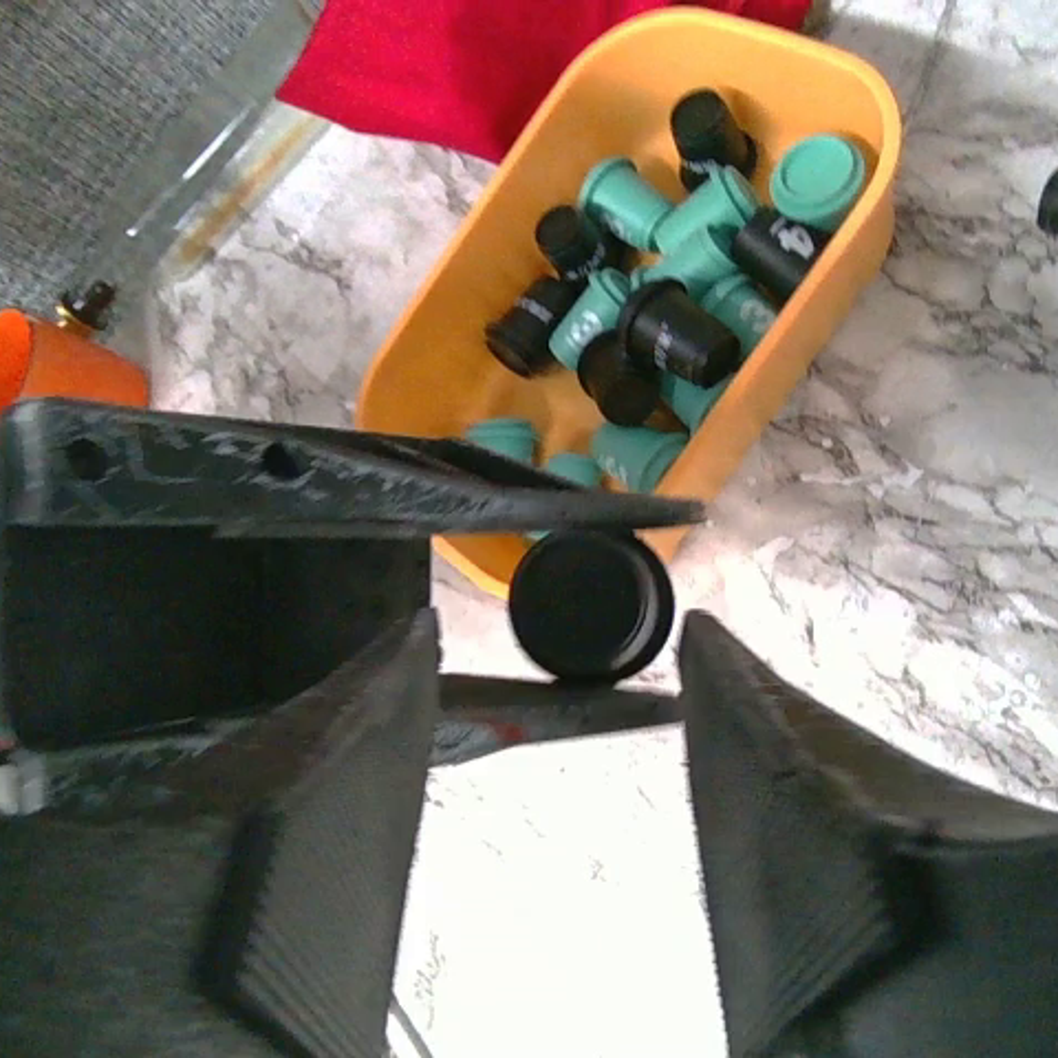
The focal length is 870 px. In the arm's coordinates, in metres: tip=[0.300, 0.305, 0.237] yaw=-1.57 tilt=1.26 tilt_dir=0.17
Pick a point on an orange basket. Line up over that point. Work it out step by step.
Orange basket: pixel (790, 87)
Spot straight below the gripper: (593, 660)
Gap right in the picture ≈ 0.025 m
Gap up in the picture ≈ 0.260 m
Picture right, in the arm's axes = (cos(yaw), sin(yaw)) = (cos(-1.57), sin(-1.57)) = (0.001, -1.000)
Picture up, in the arm's axes = (-sin(yaw), cos(yaw)) = (1.000, 0.001)
Move = gap right * picture right + gap up * picture up = 0.025 * (0.001, -1.000) + 0.260 * (1.000, 0.001) = (0.260, -0.025) m
Target = tip + move = (0.300, 0.305) + (0.260, -0.025) = (0.560, 0.280) m
Length of the move = sqrt(0.260^2 + (-0.025)^2) = 0.261 m
Lined up before moving (within 0.02 m)? 0.261 >= 0.02, so no
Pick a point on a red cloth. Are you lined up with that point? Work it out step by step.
Red cloth: pixel (457, 76)
Spot straight below the gripper: (593, 660)
Gap right in the picture ≈ -0.134 m
Gap up in the picture ≈ 0.331 m
Picture right, in the arm's axes = (cos(yaw), sin(yaw)) = (cos(-1.57), sin(-1.57)) = (0.001, -1.000)
Picture up, in the arm's axes = (-sin(yaw), cos(yaw)) = (1.000, 0.001)
Move = gap right * picture right + gap up * picture up = -0.134 * (0.001, -1.000) + 0.331 * (1.000, 0.001) = (0.331, 0.134) m
Target = tip + move = (0.300, 0.305) + (0.331, 0.134) = (0.631, 0.439) m
Length of the move = sqrt(0.331^2 + 0.134^2) = 0.357 m
Lined up (within 0.02 m)? 0.357 >= 0.02, so no
